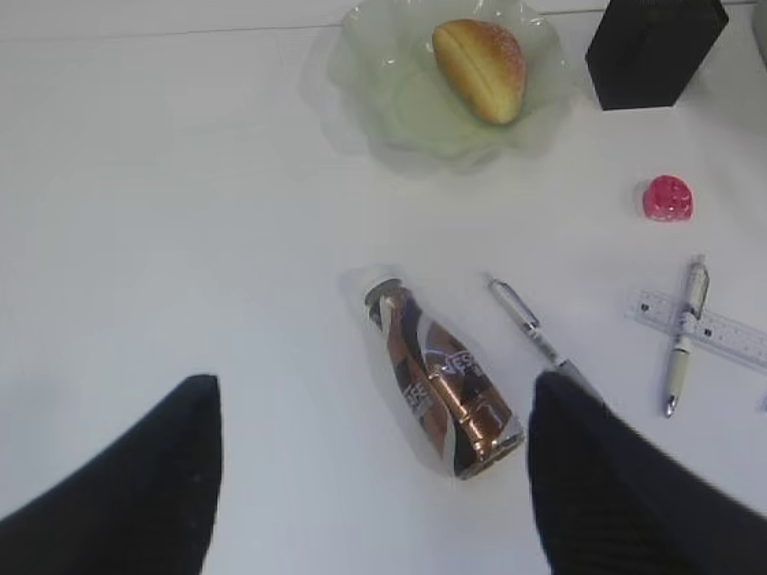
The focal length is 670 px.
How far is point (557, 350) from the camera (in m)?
0.522
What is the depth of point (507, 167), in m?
0.609
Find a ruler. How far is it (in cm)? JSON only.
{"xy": [715, 333], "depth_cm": 52.7}
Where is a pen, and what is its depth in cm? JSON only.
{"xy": [697, 273], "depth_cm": 54.9}
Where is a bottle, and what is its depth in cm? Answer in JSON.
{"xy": [449, 392], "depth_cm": 45.0}
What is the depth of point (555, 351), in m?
0.514
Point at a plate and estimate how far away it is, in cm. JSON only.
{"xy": [384, 71], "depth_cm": 64.9}
